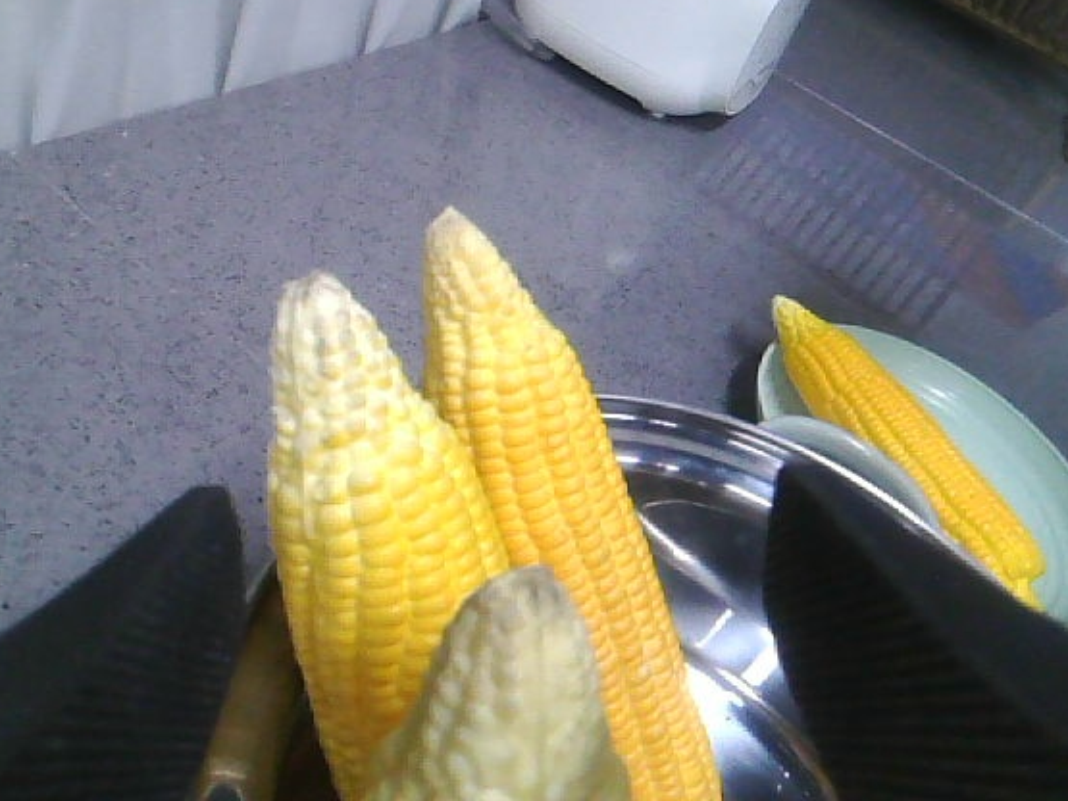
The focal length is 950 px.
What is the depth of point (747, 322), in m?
0.592
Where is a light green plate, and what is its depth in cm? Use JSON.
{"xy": [1026, 468], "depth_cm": 54.8}
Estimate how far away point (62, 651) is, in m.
0.078
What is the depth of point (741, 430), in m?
0.292
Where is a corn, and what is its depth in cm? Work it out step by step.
Location: (383, 532)
Opposite edges: (277, 553), (484, 496)
Span in the image = √((484 - 277)² + (553 - 496)²) = 215 px
Real span ≈ 3.9 cm
Depth = focal length × real span / span in the image = 950 × 3.9 / 215 = 17.2 cm
